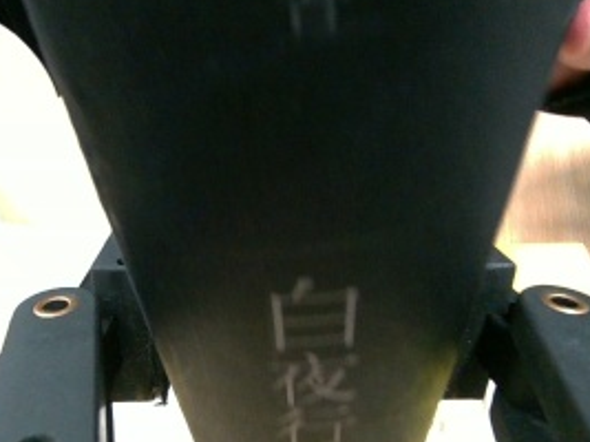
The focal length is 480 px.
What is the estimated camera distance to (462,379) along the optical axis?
0.090m

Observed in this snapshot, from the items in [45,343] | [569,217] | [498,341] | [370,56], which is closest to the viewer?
[370,56]

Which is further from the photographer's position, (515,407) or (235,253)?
(515,407)

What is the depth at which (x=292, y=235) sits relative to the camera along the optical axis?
46 mm

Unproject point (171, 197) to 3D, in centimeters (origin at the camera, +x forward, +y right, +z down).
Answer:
(4.5, -1.2, -0.2)

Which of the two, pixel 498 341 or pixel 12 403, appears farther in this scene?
pixel 498 341

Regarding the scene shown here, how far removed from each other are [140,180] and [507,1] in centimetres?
3.4

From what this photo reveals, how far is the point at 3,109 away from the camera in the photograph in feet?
0.960

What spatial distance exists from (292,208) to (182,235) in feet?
0.039

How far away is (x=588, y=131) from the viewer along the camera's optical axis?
42.3cm

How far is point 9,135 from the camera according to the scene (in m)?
0.308

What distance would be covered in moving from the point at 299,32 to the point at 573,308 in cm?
6.6

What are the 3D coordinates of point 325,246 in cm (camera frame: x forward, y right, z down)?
(4.7, 0.3, 0.2)

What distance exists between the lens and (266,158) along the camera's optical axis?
4.1 cm

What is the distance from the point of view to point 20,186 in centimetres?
34.2

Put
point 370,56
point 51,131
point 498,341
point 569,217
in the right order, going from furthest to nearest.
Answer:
point 569,217 > point 51,131 > point 498,341 > point 370,56

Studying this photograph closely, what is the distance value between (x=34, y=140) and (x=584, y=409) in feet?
1.081

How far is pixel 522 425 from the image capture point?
2.97 inches

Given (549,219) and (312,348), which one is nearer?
(312,348)

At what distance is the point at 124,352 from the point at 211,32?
0.064 meters

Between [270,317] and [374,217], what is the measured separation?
0.016 metres

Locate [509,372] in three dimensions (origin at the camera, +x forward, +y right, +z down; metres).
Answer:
(0.080, 0.034, 0.024)

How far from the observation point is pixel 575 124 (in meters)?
0.432
